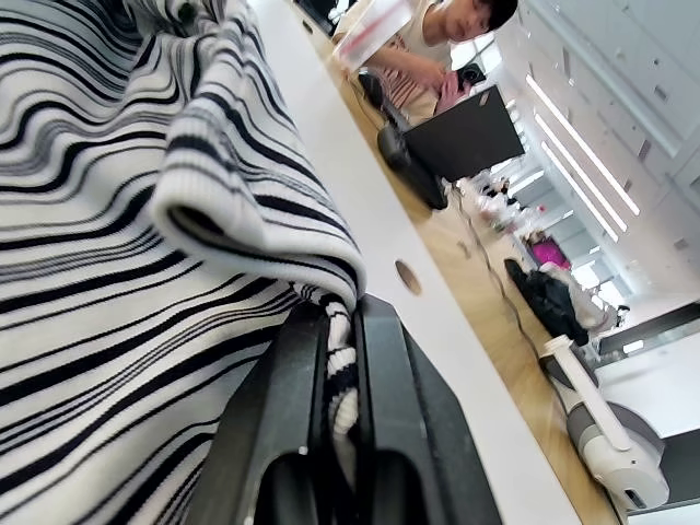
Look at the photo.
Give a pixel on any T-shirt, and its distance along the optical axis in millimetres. (98, 273), 95 mm
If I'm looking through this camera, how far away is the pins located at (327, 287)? I don't see any pins in this image.
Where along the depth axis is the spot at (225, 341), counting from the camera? 96 mm
